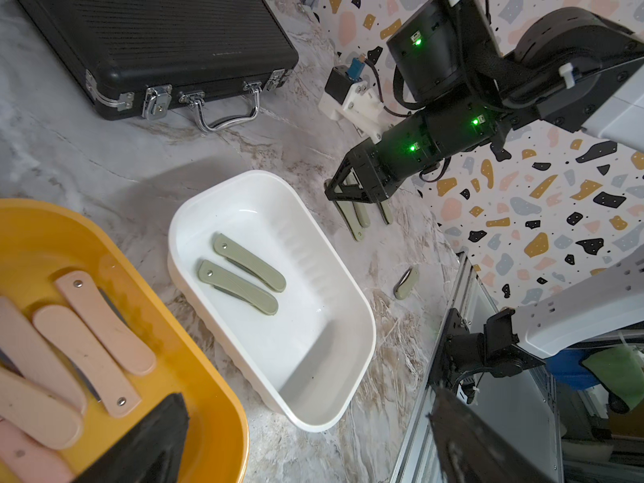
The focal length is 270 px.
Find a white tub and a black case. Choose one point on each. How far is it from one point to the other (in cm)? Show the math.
White tub: pixel (302, 353), depth ≈ 33.3 cm
Black case: pixel (210, 46), depth ≈ 31.2 cm
Gap in the image plane ≈ 35.4 cm
Depth gap = 33.3 - 31.2 = 2.1 cm
Total distance = sqrt(gap in the image plane^2 + depth gap^2) = sqrt(35.4^2 + 2.1^2) = 35.5 cm
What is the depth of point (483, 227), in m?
0.696
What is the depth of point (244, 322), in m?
0.298
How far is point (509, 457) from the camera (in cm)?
6.4
